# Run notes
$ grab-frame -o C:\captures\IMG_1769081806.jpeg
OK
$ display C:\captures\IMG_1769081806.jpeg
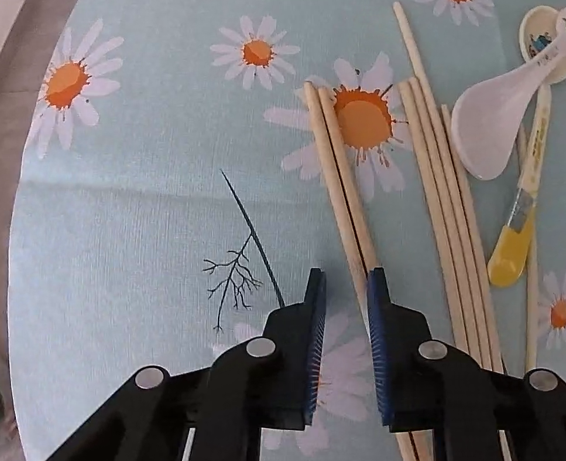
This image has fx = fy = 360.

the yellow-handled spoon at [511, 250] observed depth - 5.0 in
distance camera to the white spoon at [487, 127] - 5.1 in
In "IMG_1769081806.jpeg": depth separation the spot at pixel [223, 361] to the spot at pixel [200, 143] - 2.1 in
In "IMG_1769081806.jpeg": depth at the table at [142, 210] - 5.2 in
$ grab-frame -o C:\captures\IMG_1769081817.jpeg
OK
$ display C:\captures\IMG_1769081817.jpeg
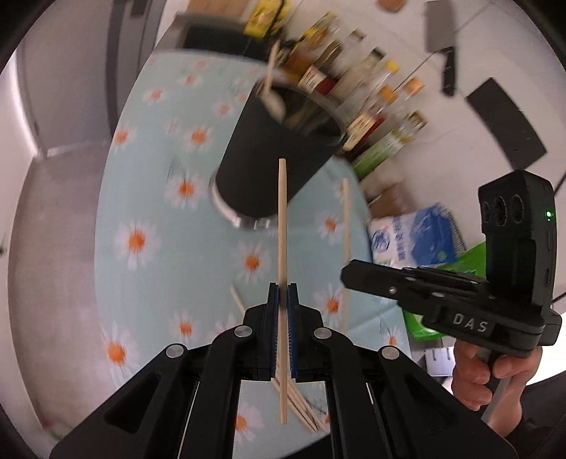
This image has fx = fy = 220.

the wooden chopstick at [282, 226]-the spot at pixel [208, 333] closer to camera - the wooden chopstick at [282, 226]
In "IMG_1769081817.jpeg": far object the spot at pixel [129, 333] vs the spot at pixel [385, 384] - the spot at pixel [129, 333]
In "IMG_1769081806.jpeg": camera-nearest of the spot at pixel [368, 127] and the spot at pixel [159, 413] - the spot at pixel [159, 413]
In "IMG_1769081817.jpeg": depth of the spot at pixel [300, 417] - 8.3 in
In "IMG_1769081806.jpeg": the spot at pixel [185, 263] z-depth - 5.2 in
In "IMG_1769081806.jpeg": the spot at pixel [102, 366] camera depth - 4.9 in
